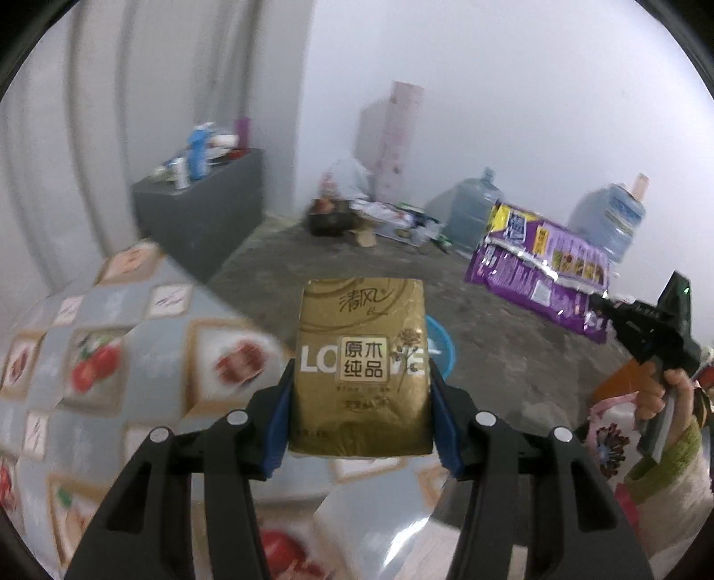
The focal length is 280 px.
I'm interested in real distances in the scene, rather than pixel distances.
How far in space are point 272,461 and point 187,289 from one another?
0.34 meters

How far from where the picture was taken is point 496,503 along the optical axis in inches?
1.74

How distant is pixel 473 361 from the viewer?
921mm

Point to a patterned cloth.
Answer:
(112, 357)

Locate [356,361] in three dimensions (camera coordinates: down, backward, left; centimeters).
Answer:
(2.2, -10.0, 0.0)

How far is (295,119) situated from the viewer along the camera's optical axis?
1020 millimetres

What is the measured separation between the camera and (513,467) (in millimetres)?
53

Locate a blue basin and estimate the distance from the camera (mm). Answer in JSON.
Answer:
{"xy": [442, 348], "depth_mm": 620}

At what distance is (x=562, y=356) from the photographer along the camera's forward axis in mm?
991

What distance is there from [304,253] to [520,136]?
1294mm

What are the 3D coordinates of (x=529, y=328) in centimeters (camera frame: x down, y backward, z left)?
(12.9, -109.2, -80.2)

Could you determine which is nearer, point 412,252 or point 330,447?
point 330,447

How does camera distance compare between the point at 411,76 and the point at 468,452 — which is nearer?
the point at 468,452

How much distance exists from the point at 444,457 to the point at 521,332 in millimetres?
1227

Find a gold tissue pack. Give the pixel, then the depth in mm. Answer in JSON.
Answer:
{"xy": [362, 357], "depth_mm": 100}

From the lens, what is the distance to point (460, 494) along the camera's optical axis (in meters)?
0.58

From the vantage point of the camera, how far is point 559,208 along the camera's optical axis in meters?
1.20

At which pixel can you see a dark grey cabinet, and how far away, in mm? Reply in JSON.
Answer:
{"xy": [201, 214], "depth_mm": 837}

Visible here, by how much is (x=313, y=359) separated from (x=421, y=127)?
1571 millimetres

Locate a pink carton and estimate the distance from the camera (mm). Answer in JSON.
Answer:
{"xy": [397, 138], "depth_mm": 1261}

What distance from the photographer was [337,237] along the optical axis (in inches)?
52.60
